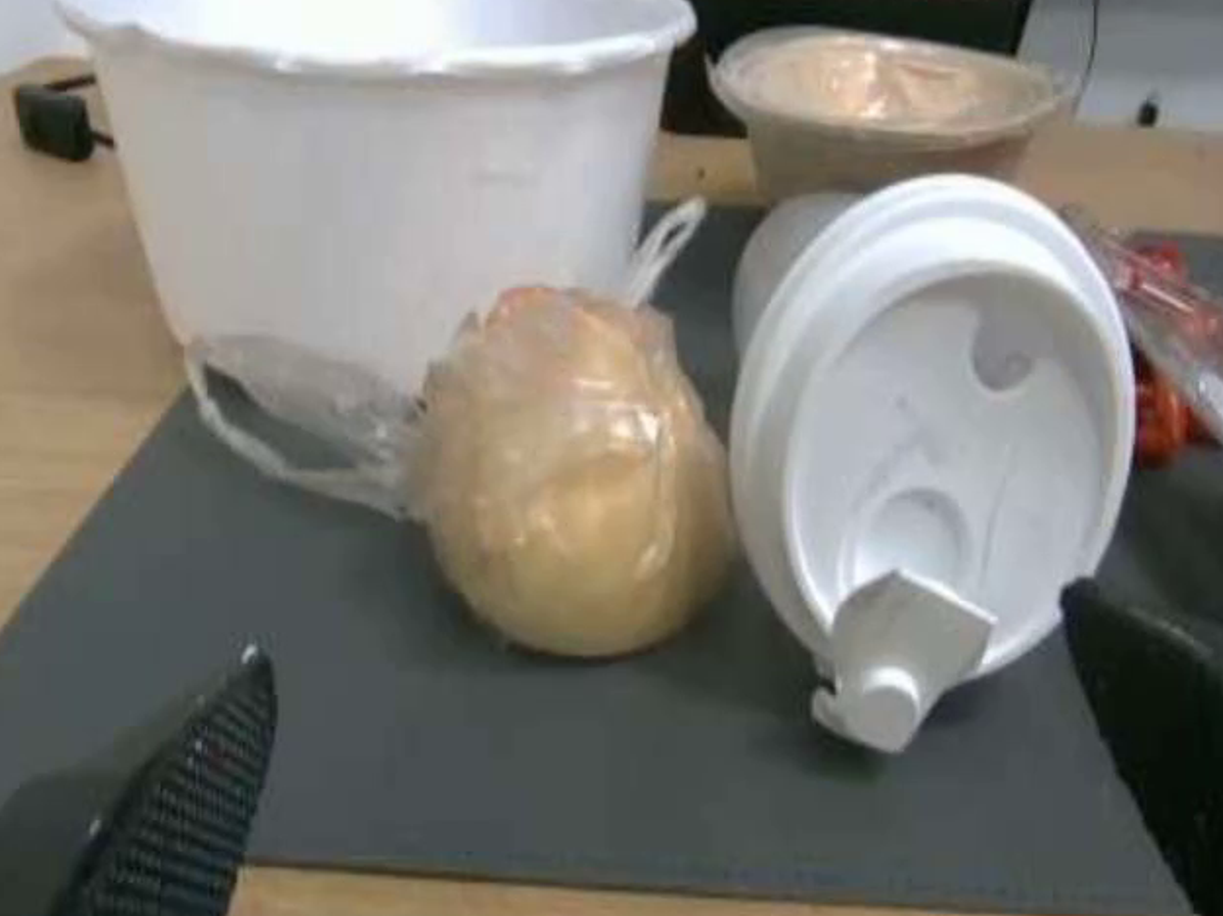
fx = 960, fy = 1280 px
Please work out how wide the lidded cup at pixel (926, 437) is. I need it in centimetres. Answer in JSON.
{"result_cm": 8.6}
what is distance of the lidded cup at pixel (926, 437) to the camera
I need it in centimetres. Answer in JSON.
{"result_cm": 20.1}
